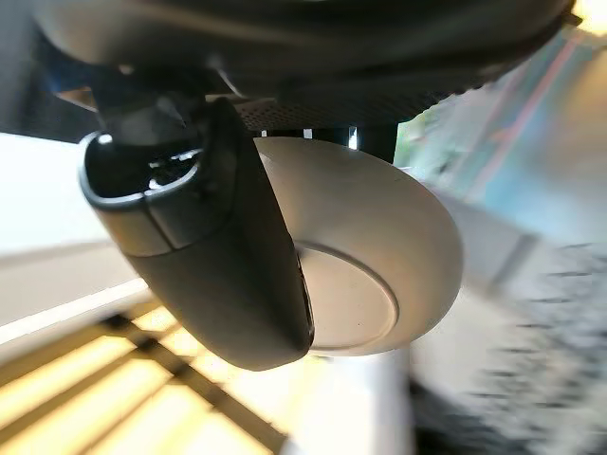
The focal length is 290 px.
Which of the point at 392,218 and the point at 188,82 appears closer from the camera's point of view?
the point at 188,82

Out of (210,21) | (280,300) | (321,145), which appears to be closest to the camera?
(210,21)

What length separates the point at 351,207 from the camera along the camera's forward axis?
10.4 cm

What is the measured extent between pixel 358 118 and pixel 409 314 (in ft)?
0.298

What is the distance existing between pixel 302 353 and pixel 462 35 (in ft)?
0.272

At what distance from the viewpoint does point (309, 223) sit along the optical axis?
10.7 centimetres

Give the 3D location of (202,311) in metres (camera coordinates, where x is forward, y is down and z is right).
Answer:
(0.064, 0.017, -0.023)

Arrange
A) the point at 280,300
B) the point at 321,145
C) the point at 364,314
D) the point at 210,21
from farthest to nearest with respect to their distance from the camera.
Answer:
1. the point at 364,314
2. the point at 321,145
3. the point at 280,300
4. the point at 210,21

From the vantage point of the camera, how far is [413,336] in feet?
0.464

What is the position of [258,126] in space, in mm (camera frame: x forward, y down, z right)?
(78, -30, -12)

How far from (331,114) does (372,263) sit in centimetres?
6.2

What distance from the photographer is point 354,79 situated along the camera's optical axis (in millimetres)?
52

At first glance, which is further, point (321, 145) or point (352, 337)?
point (352, 337)

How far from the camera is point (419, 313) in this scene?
12.7 centimetres

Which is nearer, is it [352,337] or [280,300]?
[280,300]

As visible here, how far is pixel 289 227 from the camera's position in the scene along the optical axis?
0.106 metres

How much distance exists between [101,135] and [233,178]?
0.035 meters

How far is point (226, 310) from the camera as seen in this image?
0.065 metres

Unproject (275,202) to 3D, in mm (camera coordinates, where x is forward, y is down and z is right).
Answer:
(68, -8, -7)

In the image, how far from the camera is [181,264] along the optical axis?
0.186 ft

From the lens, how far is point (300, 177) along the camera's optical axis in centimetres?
9.9

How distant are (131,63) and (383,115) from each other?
5.4cm

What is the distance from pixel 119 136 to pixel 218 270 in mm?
33
